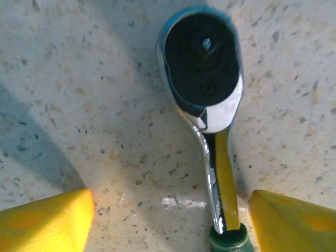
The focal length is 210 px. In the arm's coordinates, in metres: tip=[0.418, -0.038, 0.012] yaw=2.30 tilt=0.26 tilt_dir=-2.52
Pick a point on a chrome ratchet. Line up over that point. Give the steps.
Chrome ratchet: pixel (201, 57)
Spot straight below the gripper: (170, 200)
Error right in the image: about 0.009 m
Error up in the image: about 0.061 m
Image right, in the arm's axes = (cos(yaw), sin(yaw)) = (cos(2.30), sin(2.30)) = (-0.666, 0.746)
Image up, in the arm's axes = (-sin(yaw), cos(yaw)) = (-0.746, -0.666)
Move = error right * image right + error up * image up = 0.009 * (-0.666, 0.746) + 0.061 * (-0.746, -0.666) = (-0.051, -0.034) m
Goal = tip + move = (0.418, -0.038) + (-0.051, -0.034) = (0.367, -0.072) m
Length of the move = sqrt((-0.051)^2 + (-0.034)^2) = 0.061 m
Lined up before the move (within 0.02 m)? 0.061 >= 0.02, so no
